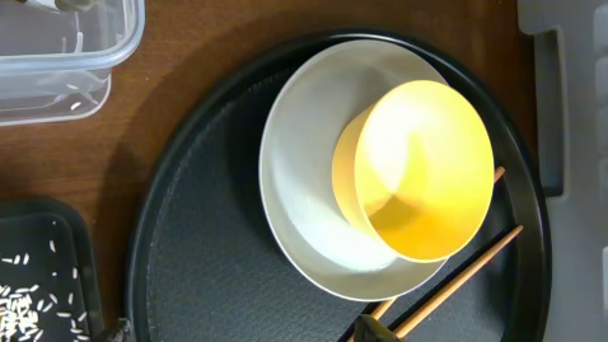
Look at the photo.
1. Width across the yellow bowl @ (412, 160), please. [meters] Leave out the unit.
0.117
